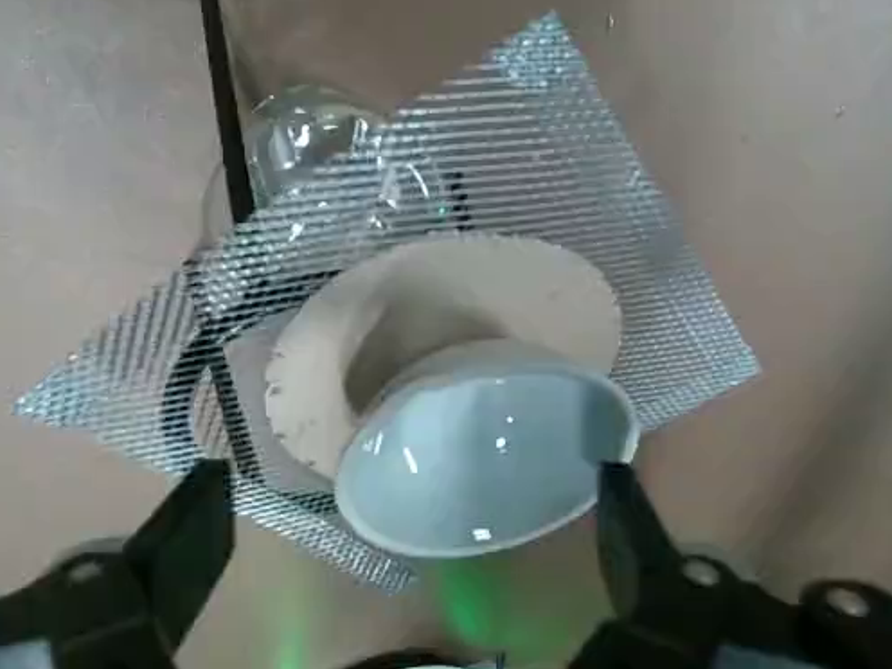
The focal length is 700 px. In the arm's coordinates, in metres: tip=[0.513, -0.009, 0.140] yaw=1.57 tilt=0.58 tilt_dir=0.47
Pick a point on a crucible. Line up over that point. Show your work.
Crucible: pixel (481, 459)
Spot straight below the gripper: (419, 478)
Gap right in the image: about 0.012 m
Gap up in the image: about 0.010 m
Image right, in the arm's axes = (cos(yaw), sin(yaw)) = (cos(1.57), sin(1.57)) = (0.001, 1.000)
Image up, in the arm's axes = (-sin(yaw), cos(yaw)) = (-1.000, 0.001)
Move = gap right * image right + gap up * image up = 0.012 * (0.001, 1.000) + 0.010 * (-1.000, 0.001) = (-0.010, 0.012) m
Goal = tip + move = (0.513, -0.009) + (-0.010, 0.012) = (0.503, 0.003) m
Length of the move = sqrt((-0.010)^2 + 0.012^2) = 0.016 m
Already lined up (within 0.02 m)? 0.016 < 0.02, so yes
